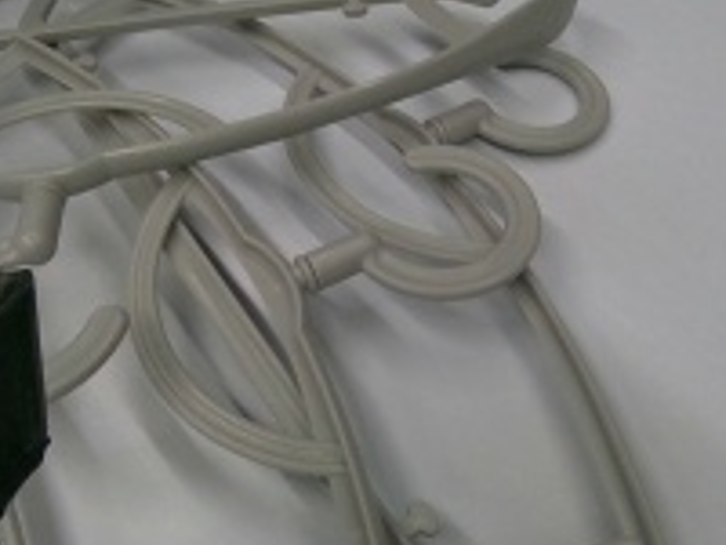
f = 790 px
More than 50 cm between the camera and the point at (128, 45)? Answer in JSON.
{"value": false}

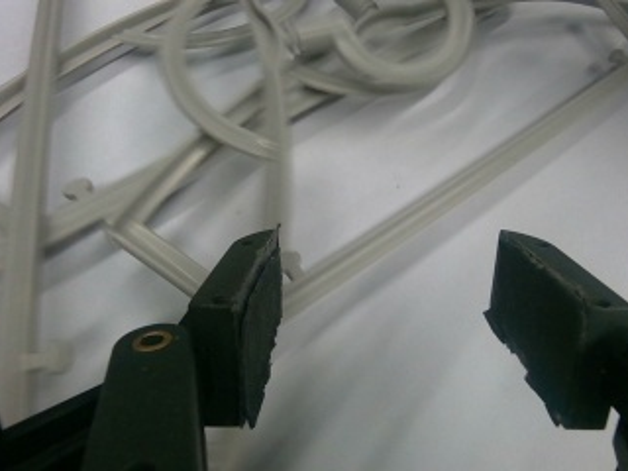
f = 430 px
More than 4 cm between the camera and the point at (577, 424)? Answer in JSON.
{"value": true}

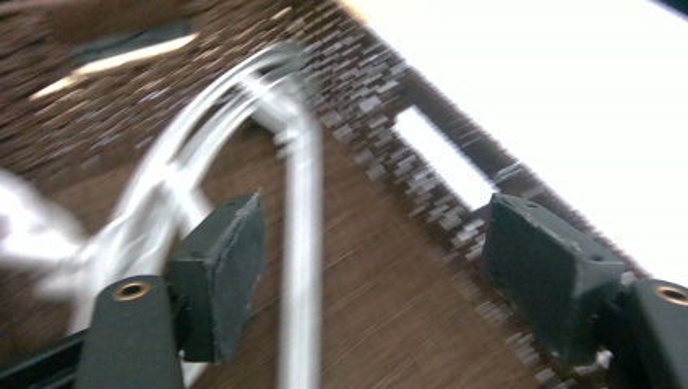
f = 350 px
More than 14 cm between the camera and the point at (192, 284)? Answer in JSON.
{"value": false}

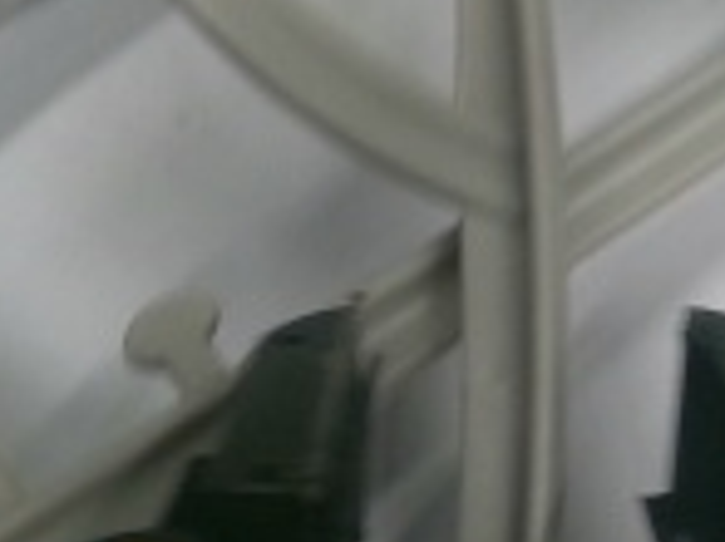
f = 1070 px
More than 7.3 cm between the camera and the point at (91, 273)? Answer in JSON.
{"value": true}

